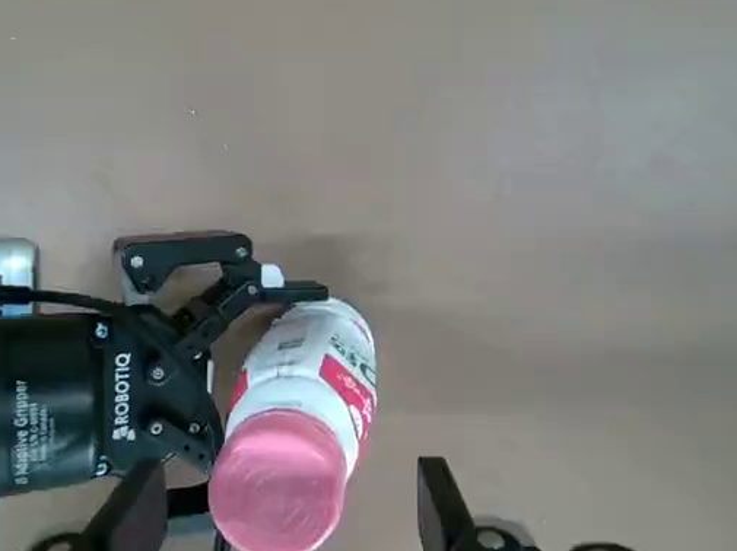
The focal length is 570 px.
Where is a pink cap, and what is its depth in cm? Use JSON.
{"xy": [276, 490], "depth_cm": 15.8}
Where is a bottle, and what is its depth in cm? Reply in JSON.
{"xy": [302, 407], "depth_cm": 18.0}
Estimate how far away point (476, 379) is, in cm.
35.3
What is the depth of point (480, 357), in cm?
35.2
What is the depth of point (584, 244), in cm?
34.1
